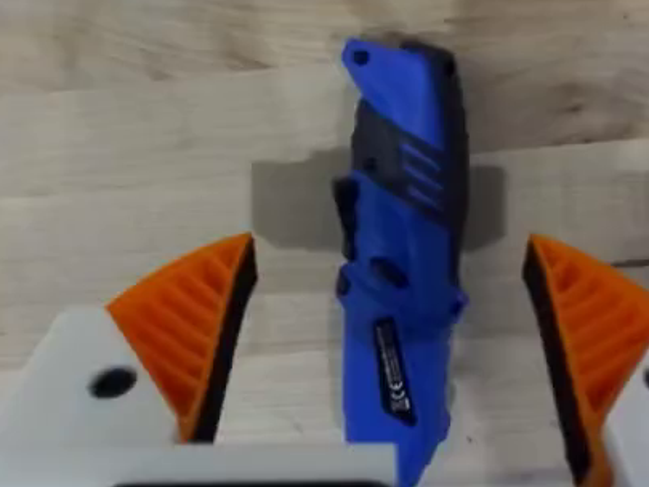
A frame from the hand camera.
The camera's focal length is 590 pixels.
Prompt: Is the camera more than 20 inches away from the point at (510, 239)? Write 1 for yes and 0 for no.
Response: 0

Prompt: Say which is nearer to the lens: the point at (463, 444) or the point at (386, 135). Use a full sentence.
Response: Between the point at (463, 444) and the point at (386, 135), the one closer to the camera is the point at (386, 135).

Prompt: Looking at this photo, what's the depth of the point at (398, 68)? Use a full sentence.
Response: Looking through the camera, the point at (398, 68) is about 8.4 inches away.

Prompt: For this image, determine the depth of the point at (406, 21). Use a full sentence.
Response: The point at (406, 21) sits 9.5 inches from the camera.

